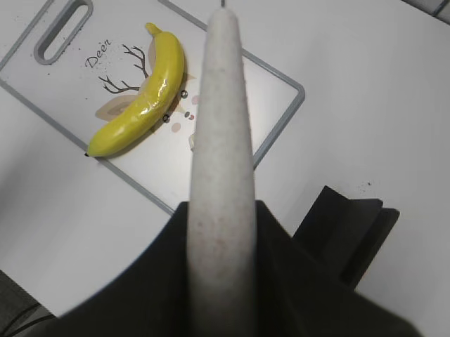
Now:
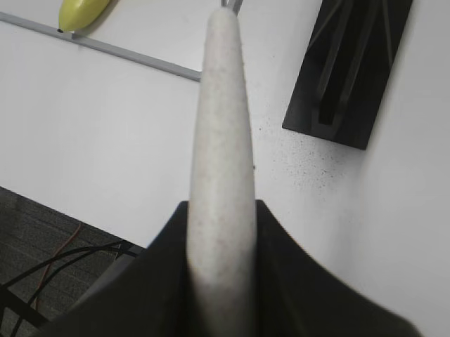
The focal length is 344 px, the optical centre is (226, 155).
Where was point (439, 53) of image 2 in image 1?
[389, 282]
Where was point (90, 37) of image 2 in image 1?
[110, 160]
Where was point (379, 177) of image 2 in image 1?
out of view
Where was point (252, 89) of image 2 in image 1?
hidden
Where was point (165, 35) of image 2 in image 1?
[177, 184]
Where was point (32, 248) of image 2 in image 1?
out of view
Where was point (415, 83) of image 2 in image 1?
hidden
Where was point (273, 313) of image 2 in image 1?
on the gripper
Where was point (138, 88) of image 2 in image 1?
[141, 220]
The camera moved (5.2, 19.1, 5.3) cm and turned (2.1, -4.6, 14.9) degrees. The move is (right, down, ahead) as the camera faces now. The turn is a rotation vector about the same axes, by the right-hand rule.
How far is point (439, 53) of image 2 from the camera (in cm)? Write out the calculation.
Same point in image 1: (389, 282)
Lens distortion: small
Corrected for the turn = (389, 282) rotated by (-2.1, 4.6, -14.9) degrees = (457, 250)
Parallax in y = 250 - 53 = 197 px
Pixels from centre = 250 - 155 = 95 px
Depth = (focal length * move down - pixels from centre * move ahead) / parallax = (344 * 19.1 - 95 * 5.3) / 197 = (6570.4 - 503.5) / 197 = 6066.9 / 197 = 30.8 cm
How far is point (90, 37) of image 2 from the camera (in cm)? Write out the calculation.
Same point in image 1: (110, 160)
Lens distortion: small
Corrected for the turn = (110, 160) rotated by (-2.1, 4.6, -14.9) degrees = (146, 198)
Parallax in y = 198 - 37 = 161 px
Pixels from centre = 198 - 155 = 43 px
Depth = (focal length * move down - pixels from centre * move ahead) / parallax = (344 * 19.1 - 43 * 5.3) / 161 = (6570.4 - 227.9) / 161 = 6342.5 / 161 = 39.4 cm
